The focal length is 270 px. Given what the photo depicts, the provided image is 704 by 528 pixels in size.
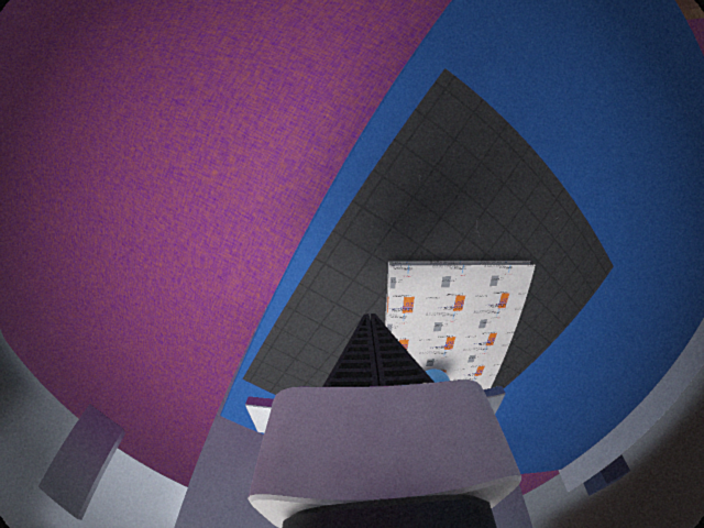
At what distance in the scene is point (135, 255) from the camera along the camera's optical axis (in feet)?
2.941

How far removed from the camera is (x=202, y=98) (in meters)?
0.662

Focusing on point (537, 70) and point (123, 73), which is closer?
point (537, 70)

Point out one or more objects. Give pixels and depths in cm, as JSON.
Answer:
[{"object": "book", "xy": [457, 312], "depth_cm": 24.3}]

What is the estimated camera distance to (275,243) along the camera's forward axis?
0.873 meters

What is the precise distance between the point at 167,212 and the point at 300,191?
20.70 inches

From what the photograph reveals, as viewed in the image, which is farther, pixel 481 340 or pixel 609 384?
pixel 609 384

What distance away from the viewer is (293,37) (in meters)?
0.594

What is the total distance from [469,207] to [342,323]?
16.1 cm

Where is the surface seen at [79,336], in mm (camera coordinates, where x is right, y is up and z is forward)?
(-1939, -513, 1160)

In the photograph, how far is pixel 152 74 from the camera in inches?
23.64

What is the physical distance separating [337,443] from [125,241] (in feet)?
4.144

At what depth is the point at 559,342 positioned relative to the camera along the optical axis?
0.916 feet

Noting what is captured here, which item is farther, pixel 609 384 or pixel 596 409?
pixel 596 409

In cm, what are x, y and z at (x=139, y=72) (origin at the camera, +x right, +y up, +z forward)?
(-78.7, 71.0, 58.7)

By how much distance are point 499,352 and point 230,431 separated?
0.587 m

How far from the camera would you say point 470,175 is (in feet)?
0.654

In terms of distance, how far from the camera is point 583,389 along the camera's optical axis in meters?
0.338
